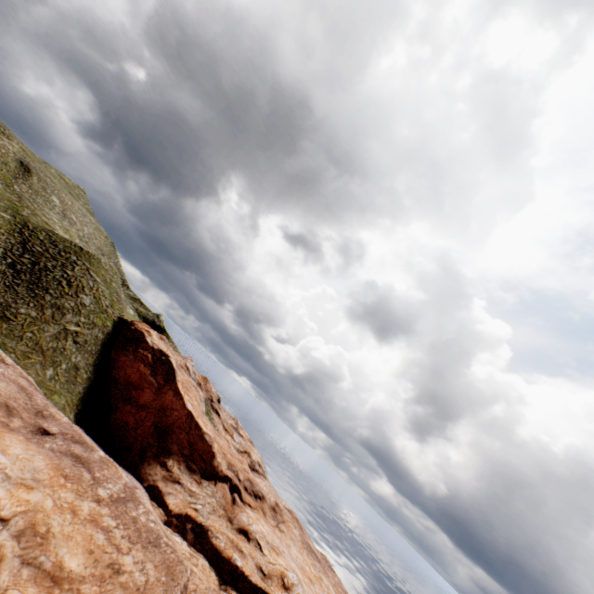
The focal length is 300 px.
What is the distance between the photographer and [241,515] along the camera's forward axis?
3659 centimetres

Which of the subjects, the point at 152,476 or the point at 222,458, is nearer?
the point at 152,476

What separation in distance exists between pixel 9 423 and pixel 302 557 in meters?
38.7

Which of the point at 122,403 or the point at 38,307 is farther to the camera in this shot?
the point at 122,403

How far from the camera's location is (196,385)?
5091 cm

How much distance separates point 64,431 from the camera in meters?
22.5

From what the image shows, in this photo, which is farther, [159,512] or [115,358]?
[115,358]

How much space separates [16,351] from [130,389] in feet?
41.4

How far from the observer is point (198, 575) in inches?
873

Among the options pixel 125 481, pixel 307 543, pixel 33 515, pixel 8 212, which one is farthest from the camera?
pixel 307 543

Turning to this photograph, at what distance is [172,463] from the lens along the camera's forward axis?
33781 millimetres

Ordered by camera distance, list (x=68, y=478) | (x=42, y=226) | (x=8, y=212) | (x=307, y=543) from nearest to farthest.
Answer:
(x=68, y=478) < (x=8, y=212) < (x=42, y=226) < (x=307, y=543)

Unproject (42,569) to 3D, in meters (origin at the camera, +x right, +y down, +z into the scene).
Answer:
(-12.52, 13.39, 14.59)

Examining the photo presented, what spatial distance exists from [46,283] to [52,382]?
37.4 feet

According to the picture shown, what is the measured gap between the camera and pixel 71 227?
59500 mm

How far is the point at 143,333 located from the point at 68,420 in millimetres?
17892

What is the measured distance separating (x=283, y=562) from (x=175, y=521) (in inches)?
594

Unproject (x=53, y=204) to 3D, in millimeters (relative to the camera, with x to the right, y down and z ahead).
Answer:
(-47424, -17976, 57812)

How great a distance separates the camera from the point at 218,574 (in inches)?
1058

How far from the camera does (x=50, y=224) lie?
1941 inches

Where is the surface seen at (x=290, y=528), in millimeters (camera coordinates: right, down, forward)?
(-1013, 33697, 43219)

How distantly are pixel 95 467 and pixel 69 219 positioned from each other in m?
57.0

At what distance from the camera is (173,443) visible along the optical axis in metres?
35.9
